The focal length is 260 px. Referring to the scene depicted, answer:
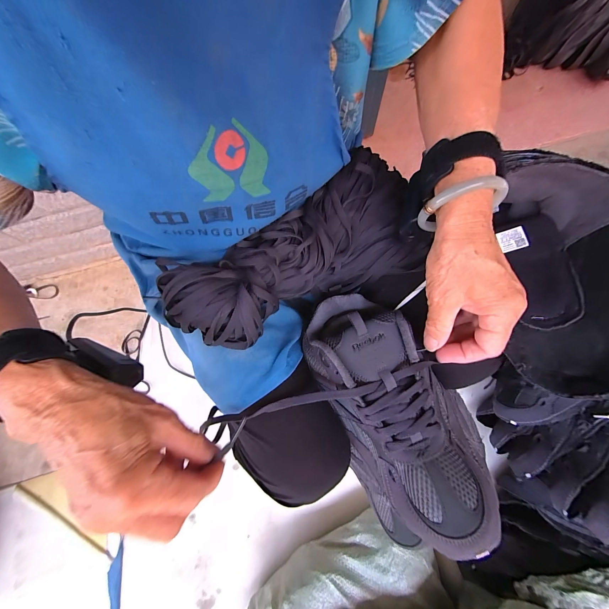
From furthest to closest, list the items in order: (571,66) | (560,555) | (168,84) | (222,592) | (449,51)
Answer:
(571,66)
(222,592)
(560,555)
(449,51)
(168,84)

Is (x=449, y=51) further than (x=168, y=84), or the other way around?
(x=449, y=51)

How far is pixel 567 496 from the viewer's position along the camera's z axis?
433 mm

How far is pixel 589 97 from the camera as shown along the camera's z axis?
0.904 m

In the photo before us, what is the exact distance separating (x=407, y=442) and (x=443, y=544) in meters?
0.073

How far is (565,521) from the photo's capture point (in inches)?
19.71

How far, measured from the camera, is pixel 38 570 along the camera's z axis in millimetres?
609

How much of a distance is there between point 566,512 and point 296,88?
71.9 centimetres

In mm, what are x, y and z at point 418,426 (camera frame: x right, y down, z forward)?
(100, 108, 226)

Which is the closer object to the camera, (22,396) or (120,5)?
(120,5)

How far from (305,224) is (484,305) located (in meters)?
0.179

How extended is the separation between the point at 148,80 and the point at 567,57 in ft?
4.651

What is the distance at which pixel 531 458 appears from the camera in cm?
48.6

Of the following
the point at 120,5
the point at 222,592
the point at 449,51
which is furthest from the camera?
the point at 222,592

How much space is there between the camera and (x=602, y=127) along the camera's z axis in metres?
0.867

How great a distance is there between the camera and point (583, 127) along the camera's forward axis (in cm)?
87.8

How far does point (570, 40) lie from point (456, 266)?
130.5 centimetres

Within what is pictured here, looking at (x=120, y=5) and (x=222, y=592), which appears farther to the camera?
(x=222, y=592)

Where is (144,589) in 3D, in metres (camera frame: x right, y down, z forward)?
(-0.360, 0.641, 0.576)

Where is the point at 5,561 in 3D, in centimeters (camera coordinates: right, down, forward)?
(-69.9, 60.1, 59.8)

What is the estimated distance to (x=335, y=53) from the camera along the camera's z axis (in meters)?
0.213

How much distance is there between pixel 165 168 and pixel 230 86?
0.071 metres

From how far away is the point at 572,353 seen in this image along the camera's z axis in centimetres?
26.2
